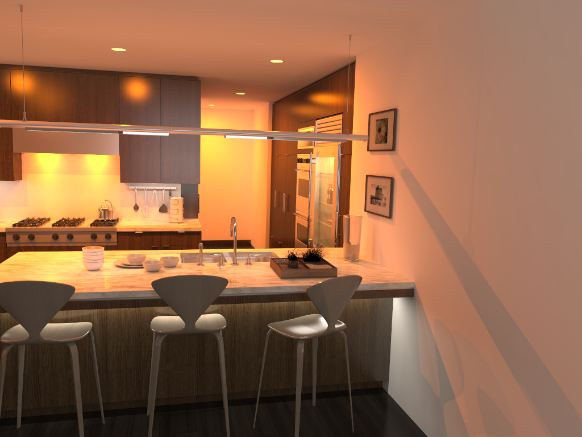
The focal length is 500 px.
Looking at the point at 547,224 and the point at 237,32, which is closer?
the point at 547,224

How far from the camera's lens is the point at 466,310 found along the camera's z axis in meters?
2.73

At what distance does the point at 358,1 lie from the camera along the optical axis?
9.39 ft

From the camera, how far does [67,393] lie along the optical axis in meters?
3.19

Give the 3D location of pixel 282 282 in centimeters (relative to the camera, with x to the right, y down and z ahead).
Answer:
(-5, 41, 320)

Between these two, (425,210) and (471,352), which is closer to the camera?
(471,352)

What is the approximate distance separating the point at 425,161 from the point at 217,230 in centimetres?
705

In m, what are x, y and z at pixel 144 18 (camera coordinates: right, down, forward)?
(-0.97, -1.33, 3.35)

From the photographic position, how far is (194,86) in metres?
5.71

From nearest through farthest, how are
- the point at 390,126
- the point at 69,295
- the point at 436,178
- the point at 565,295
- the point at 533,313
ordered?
the point at 565,295 < the point at 533,313 < the point at 69,295 < the point at 436,178 < the point at 390,126

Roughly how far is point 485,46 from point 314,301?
161cm

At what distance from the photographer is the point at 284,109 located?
729 centimetres

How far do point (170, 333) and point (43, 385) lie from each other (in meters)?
0.97

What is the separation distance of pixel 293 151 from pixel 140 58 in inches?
100

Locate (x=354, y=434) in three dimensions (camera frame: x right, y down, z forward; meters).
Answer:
(0.40, 1.35, 3.14)

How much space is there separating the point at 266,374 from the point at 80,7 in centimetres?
267

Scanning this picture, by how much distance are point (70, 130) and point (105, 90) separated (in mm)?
2473

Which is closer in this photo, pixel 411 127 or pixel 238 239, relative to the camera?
pixel 411 127

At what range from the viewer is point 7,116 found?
5.31 m

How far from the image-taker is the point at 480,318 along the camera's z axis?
261 centimetres

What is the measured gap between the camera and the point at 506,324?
7.90ft

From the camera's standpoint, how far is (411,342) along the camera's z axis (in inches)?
132

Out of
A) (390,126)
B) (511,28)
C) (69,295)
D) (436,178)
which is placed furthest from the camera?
(390,126)
